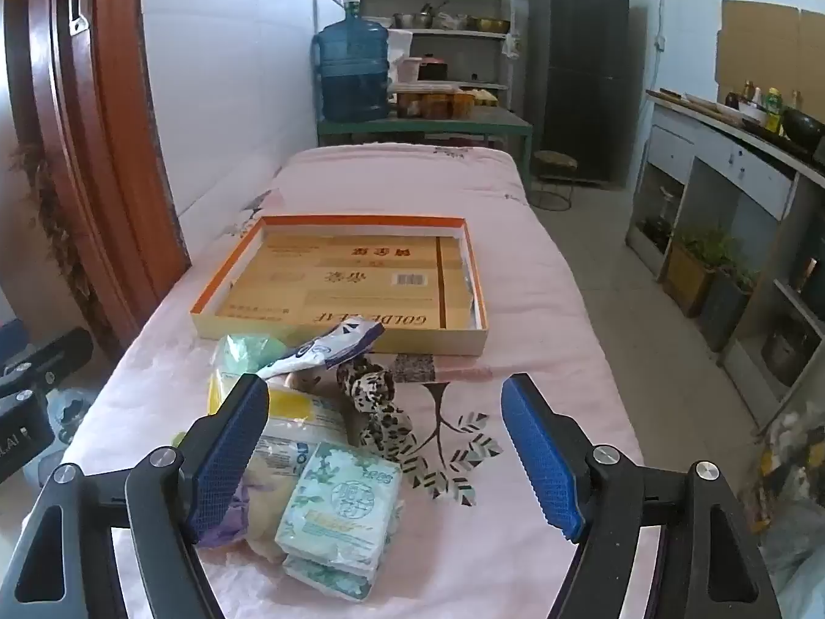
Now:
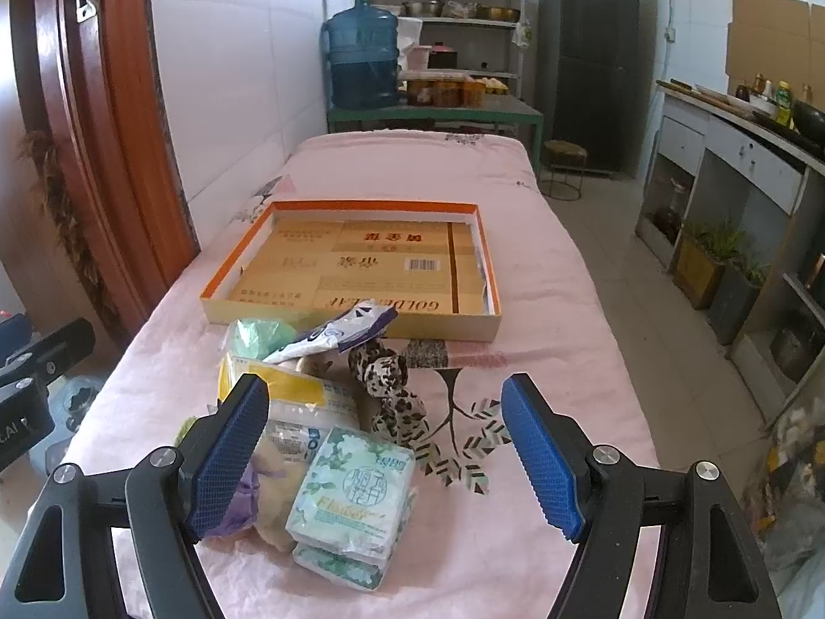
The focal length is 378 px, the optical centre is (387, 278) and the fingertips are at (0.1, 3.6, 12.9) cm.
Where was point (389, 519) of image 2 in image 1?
[376, 531]
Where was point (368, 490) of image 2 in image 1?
[356, 503]
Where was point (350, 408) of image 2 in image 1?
[337, 423]
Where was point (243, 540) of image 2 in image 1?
[234, 552]
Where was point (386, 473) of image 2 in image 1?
[373, 487]
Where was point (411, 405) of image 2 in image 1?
[397, 420]
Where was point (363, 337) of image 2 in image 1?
[350, 353]
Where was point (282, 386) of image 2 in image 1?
[271, 402]
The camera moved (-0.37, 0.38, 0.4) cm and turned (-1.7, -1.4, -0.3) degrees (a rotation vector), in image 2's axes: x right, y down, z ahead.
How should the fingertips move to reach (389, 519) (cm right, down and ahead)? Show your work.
Same point in image 1: (376, 531)
Lens distortion: too large to triangulate
Estimated depth ≈ 17.0 cm
Right of the camera ≈ 0.1 cm
Down from the camera ≈ 12.7 cm
Offset = (right, down, depth) - fingertips = (0.1, 12.7, 17.0) - (0.1, 3.6, 12.9) = (0.0, 9.1, 4.1) cm
Between the fingers? no
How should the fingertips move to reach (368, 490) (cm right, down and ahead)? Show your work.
Same point in image 1: (356, 503)
Lens distortion: too large to triangulate
Estimated depth ≈ 18.4 cm
Right of the camera ≈ -1.0 cm
Down from the camera ≈ 11.6 cm
Offset = (right, down, depth) - fingertips = (-1.0, 11.6, 18.4) - (0.1, 3.6, 12.9) = (-1.1, 8.0, 5.5) cm
Between the fingers? no
